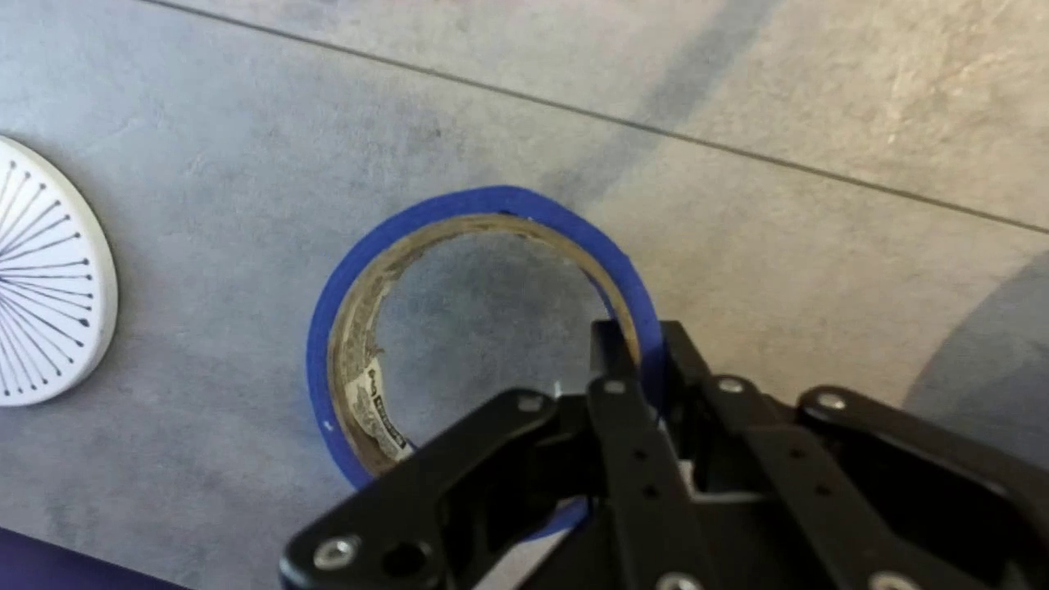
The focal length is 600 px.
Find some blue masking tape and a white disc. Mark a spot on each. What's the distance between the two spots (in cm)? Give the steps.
Blue masking tape: at (483, 201), depth ≈ 15.2 cm
White disc: at (49, 311), depth ≈ 22.6 cm
Difference across the image ≈ 17.1 cm
Depth difference = 22.6 - 15.2 = 7.4 cm
Distance = √(difference across the image² + depth difference²) = √(17.1² + 7.4²) = 18.6 cm
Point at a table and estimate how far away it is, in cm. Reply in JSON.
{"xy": [230, 180], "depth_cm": 21.2}
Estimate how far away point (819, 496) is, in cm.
8.7
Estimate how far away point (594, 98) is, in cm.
18.8
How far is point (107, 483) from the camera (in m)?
0.25
